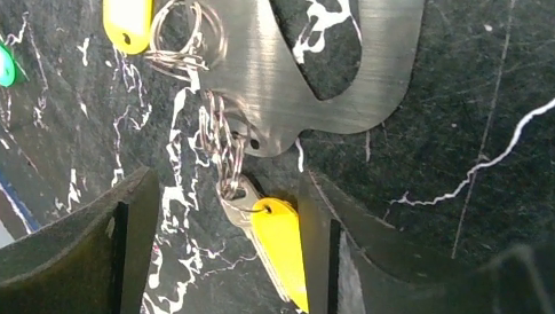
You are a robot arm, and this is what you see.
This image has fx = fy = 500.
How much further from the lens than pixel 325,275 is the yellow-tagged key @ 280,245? 3.1 inches
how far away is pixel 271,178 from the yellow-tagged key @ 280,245 0.9 inches
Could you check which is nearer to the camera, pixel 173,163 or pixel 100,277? pixel 100,277
